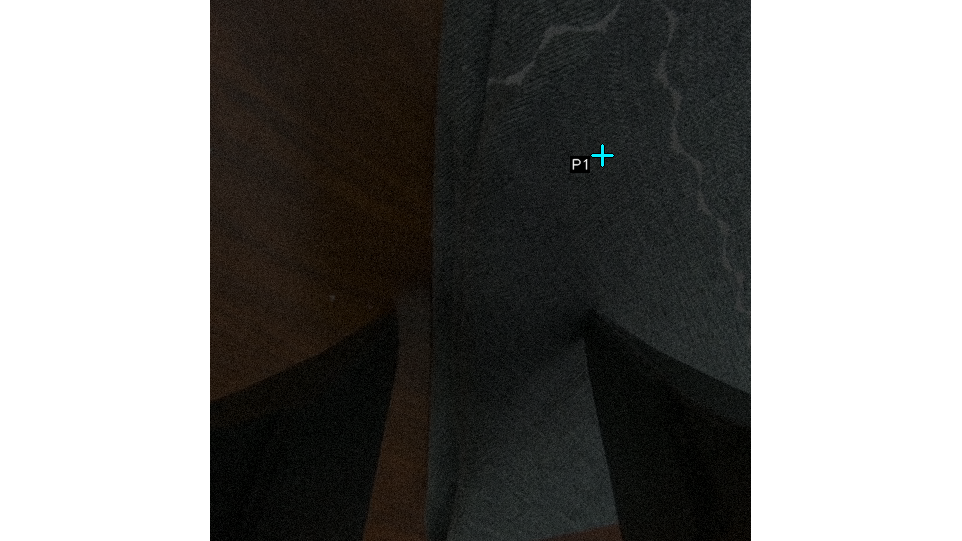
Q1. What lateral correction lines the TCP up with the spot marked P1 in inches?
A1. right: 1.1 in

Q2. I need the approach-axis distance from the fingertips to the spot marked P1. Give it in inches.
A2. around 0.6 in

